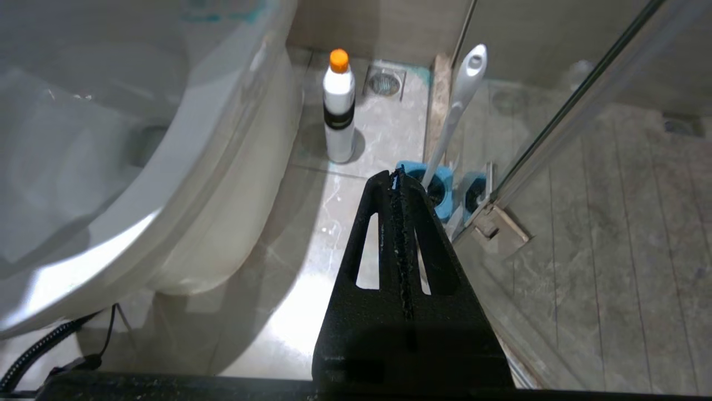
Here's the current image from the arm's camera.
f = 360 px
Relative to where the cleaner at (340, 106) is, is the toilet brush at (459, 106) closer to the lens or farther from it? Answer in JSON.
Answer:
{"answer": "closer"}
Which way across the photo must the toilet brush at (459, 106) be dragged so that it reaches the cleaner at (340, 106)? Answer right or left. Answer in JSON.
Answer:
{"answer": "left"}
Does the width of the cleaner at (340, 106) fall short of 4.3cm? Answer in JSON.
Answer:
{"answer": false}
